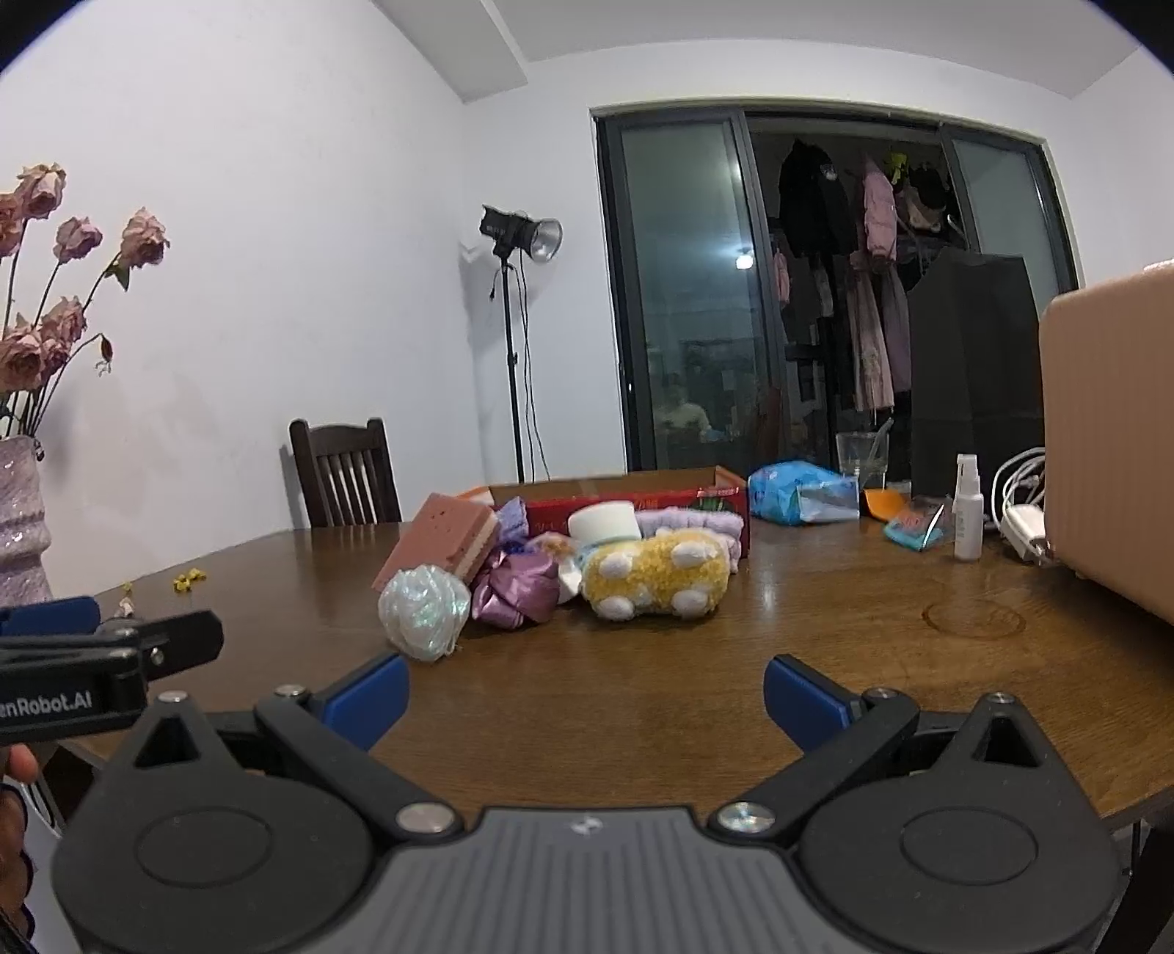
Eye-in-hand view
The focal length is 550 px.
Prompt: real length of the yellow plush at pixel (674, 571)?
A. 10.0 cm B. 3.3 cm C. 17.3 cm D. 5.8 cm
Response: A. 10.0 cm

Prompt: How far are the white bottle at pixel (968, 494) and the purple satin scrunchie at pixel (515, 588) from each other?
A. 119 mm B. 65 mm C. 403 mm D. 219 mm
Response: C. 403 mm

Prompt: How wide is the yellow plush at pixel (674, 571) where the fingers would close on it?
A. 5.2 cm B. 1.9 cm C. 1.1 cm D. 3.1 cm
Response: A. 5.2 cm

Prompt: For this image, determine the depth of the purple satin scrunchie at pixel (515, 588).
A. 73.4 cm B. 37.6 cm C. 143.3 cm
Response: B. 37.6 cm

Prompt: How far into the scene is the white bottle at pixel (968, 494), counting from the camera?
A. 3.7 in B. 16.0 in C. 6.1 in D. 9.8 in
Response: B. 16.0 in

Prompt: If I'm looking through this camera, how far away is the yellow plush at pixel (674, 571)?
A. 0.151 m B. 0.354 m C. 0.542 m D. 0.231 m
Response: B. 0.354 m

